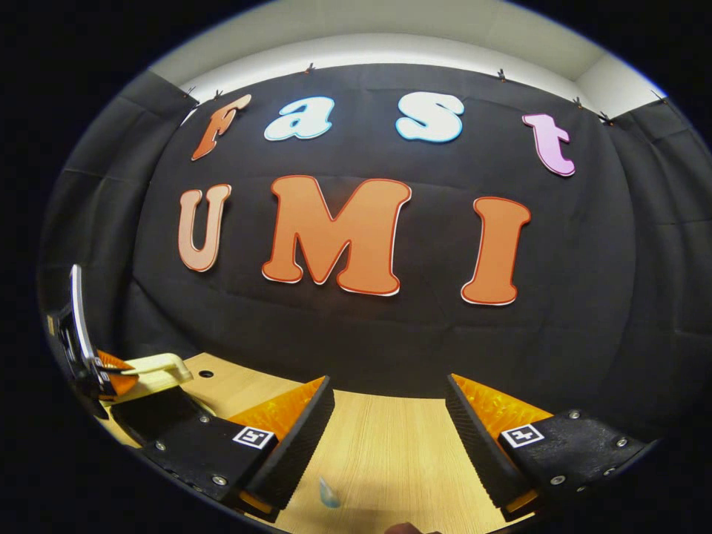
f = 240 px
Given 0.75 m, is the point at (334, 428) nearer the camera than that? Yes.
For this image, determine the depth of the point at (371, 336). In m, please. It's roughly 0.565 m from the lens.
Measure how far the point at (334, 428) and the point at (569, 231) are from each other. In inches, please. The distance is about 33.5 in.
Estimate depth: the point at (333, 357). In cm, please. Roughly 59.5 cm.
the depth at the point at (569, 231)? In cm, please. Maybe 44.9 cm.
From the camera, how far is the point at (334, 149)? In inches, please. I'd say 22.0 in.
